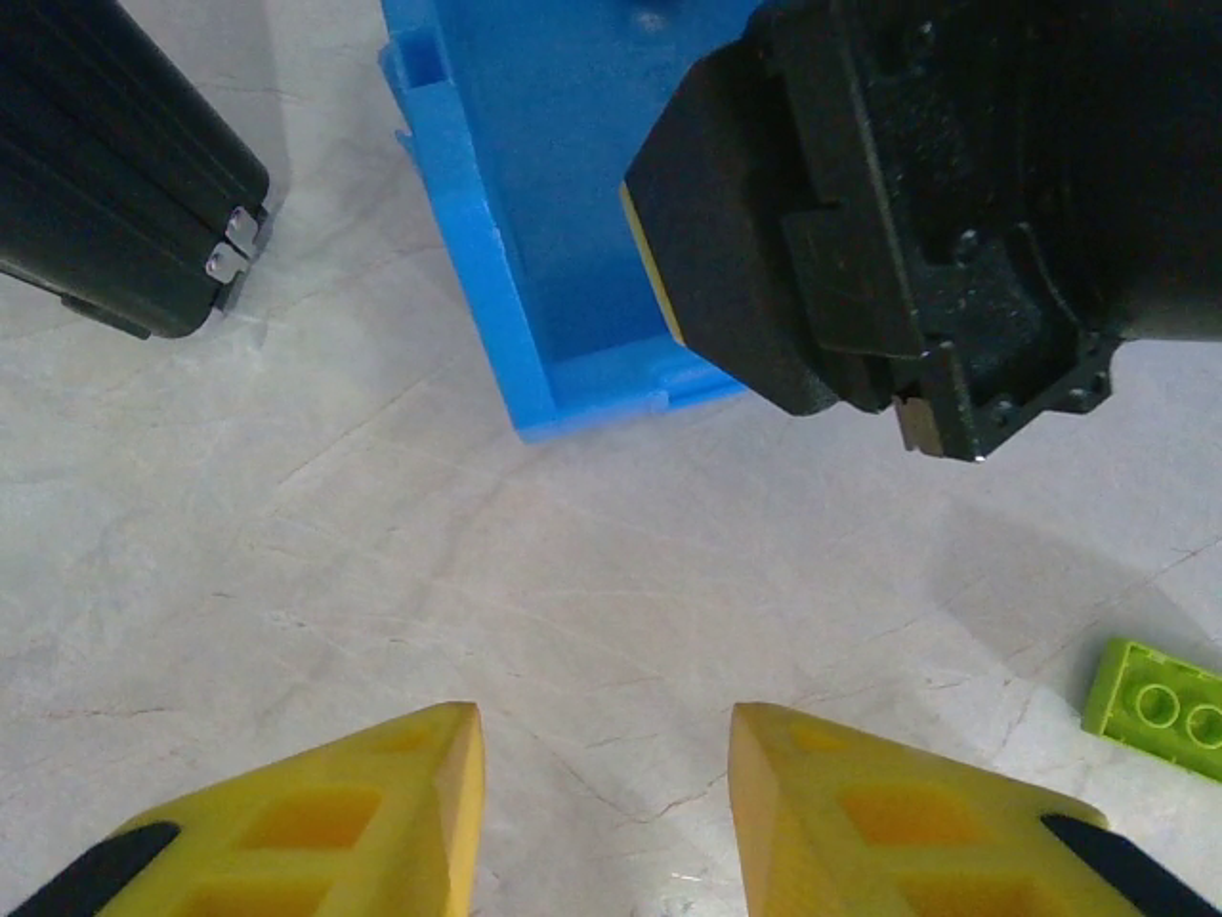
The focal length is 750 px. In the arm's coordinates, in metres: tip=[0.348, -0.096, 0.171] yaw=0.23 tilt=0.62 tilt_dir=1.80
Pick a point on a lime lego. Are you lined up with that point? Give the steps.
Lime lego: pixel (1156, 707)
Where the gripper would land if lowered vertically: (600, 648)
Offset right in the image ~ 0.172 m
Offset up in the image ~ -0.019 m
Image right, in the arm's axes = (cos(yaw), sin(yaw)) = (cos(0.23), sin(0.23)) = (0.974, 0.228)
Image up, in the arm's axes = (-sin(yaw), cos(yaw)) = (-0.228, 0.974)
Move = offset right * image right + offset up * image up = 0.172 * (0.974, 0.228) + (-0.019) * (-0.228, 0.974) = (0.172, 0.021) m
Goal = tip + move = (0.348, -0.096) + (0.172, 0.021) = (0.520, -0.075) m
Distance to move = sqrt(0.172**2 + 0.021**2) = 0.173 m
Lined up (within 0.02 m)? 0.173 >= 0.02, so no
